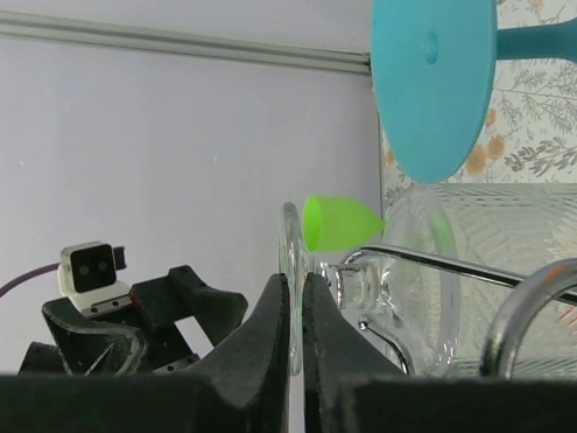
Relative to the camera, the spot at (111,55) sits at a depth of thirty-three inches.
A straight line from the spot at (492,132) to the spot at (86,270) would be nineteen inches long.
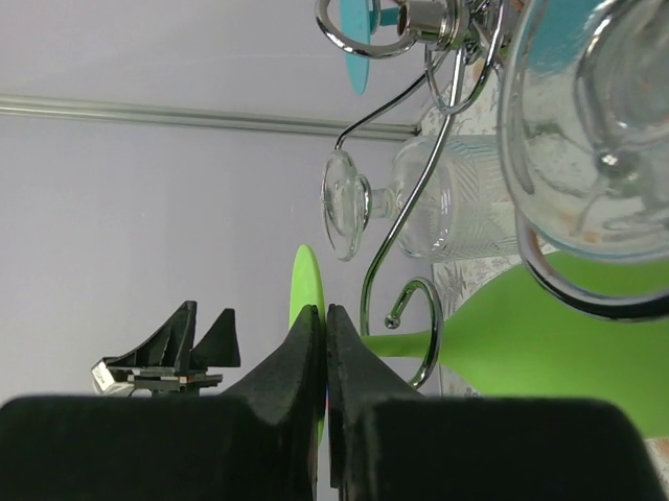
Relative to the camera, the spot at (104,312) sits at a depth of thirty-four inches.
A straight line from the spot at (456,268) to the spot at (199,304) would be twenty inches long.
